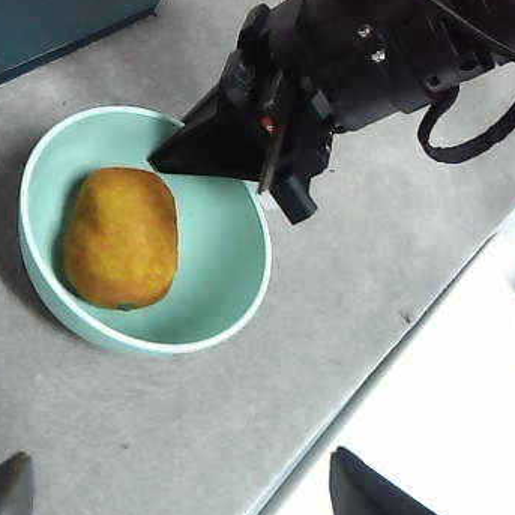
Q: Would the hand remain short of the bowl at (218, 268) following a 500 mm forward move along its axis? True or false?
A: false
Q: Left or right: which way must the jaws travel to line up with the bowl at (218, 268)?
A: right
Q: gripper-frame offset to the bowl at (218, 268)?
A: right: 16 mm / down: 32 mm / forward: 225 mm
